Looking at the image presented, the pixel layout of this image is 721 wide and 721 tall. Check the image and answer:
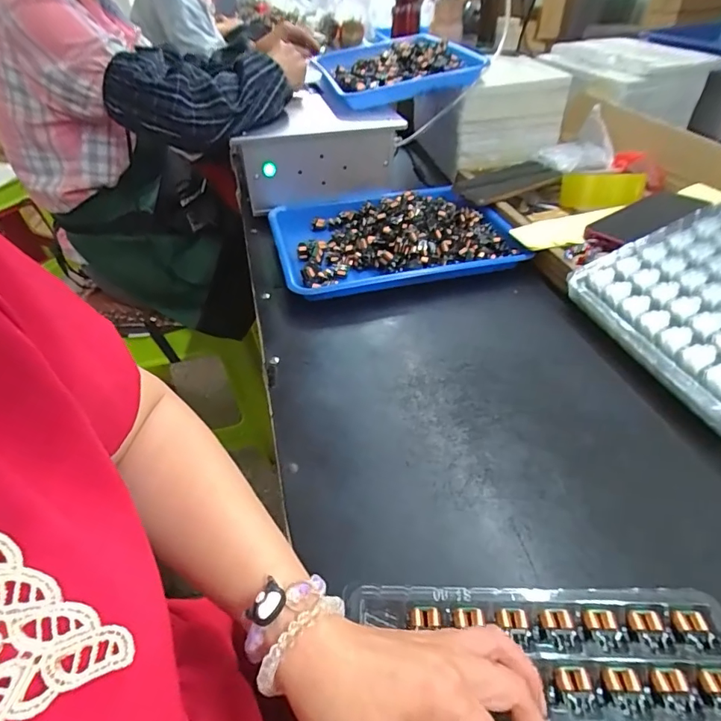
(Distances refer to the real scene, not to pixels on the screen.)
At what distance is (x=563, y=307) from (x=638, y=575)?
33.5cm

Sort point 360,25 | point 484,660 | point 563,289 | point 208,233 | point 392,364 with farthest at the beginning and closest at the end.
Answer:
1. point 360,25
2. point 208,233
3. point 563,289
4. point 392,364
5. point 484,660

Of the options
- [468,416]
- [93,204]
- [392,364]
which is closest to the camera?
[468,416]

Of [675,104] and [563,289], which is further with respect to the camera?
[675,104]

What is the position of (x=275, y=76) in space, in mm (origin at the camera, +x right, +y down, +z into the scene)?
(-125, -415, 677)

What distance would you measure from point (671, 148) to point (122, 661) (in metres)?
0.882

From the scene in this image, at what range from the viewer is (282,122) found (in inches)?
26.44

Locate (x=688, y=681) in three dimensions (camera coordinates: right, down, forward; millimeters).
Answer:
(191, 187, 270)

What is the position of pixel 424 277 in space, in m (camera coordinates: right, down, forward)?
(0.082, -0.107, 0.593)

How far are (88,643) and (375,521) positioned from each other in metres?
0.221

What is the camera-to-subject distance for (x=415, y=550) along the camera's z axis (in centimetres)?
33.2

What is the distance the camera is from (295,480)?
387 mm

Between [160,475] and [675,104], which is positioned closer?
[160,475]

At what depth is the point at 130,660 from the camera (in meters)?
0.168

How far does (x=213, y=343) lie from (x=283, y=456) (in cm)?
61.8

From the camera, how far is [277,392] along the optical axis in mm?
467

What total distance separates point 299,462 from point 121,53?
561mm

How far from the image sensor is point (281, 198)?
722 millimetres

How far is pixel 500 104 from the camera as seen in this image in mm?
787

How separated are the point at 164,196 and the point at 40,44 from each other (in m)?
0.266

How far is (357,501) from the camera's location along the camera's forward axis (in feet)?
1.213

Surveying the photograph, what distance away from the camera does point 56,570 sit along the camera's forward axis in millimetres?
161

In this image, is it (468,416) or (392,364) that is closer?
(468,416)
